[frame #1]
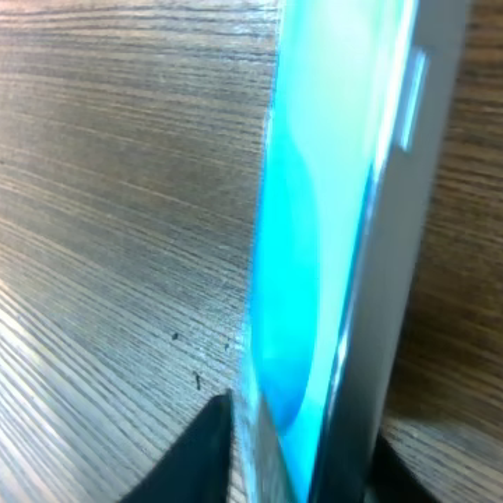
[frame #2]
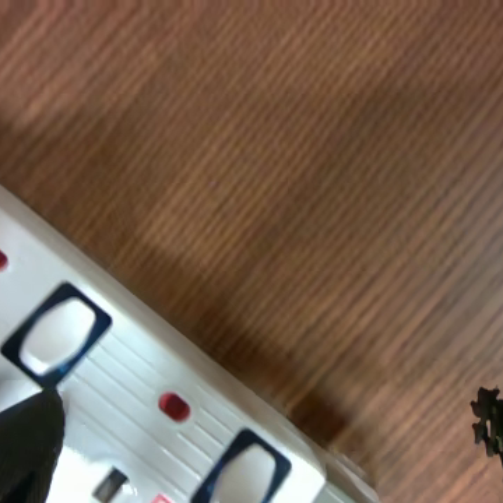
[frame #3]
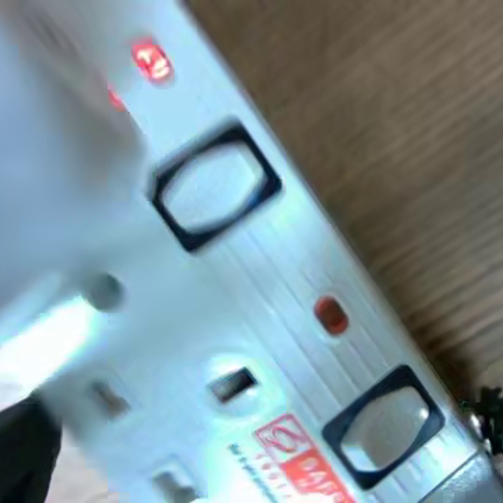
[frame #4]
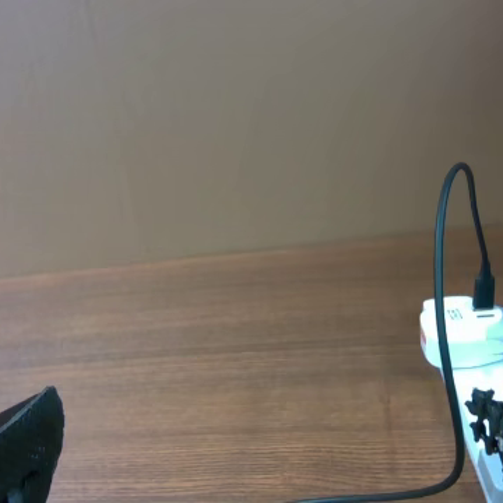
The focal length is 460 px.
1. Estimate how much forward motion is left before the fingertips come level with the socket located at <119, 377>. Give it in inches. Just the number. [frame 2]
0.4
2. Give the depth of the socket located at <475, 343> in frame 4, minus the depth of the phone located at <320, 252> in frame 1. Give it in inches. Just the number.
9.6
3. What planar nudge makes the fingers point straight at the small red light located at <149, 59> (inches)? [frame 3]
0.9 left / 2.7 up
